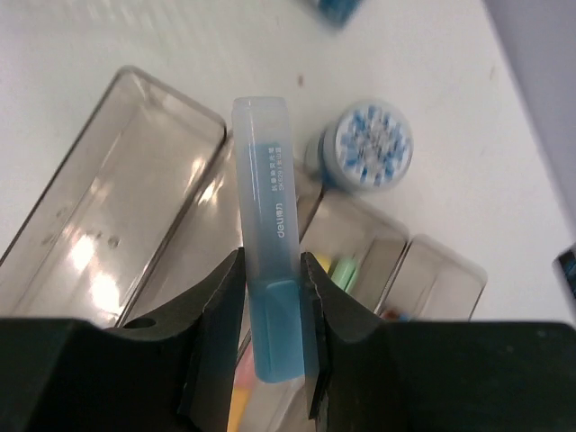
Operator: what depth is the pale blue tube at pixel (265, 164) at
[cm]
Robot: About 13.7 centimetres.
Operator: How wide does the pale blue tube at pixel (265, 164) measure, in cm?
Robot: About 2.2 centimetres.
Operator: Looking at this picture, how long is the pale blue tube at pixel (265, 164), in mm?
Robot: About 114 millimetres.
